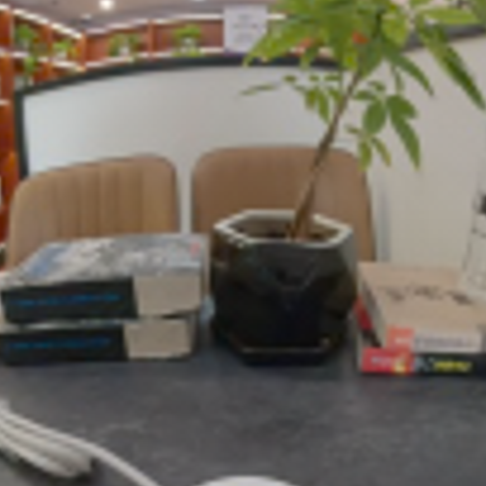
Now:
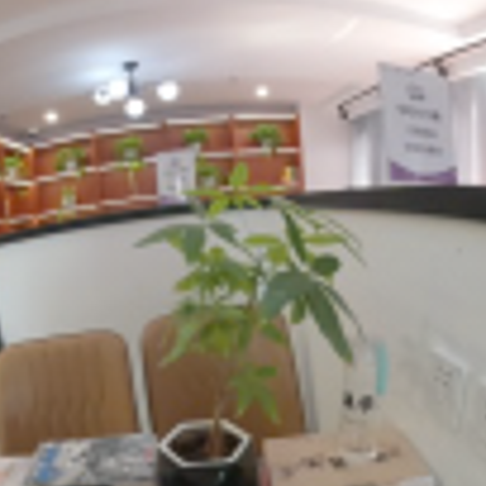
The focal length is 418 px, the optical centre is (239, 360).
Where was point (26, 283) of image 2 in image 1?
[65, 131]
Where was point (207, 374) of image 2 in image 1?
hidden
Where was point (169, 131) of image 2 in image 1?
hidden
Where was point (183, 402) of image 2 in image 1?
hidden
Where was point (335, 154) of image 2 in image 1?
hidden
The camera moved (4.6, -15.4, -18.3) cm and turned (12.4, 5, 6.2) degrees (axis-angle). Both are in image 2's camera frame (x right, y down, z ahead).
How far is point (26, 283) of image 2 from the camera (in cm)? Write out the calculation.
Match in image 1: (65, 131)
Lens distortion: too large to triangulate
Estimated depth ≈ 147.7 cm
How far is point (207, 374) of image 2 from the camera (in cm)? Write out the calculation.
Match in image 1: hidden, so can't triangulate
Estimated depth ≈ 111.3 cm
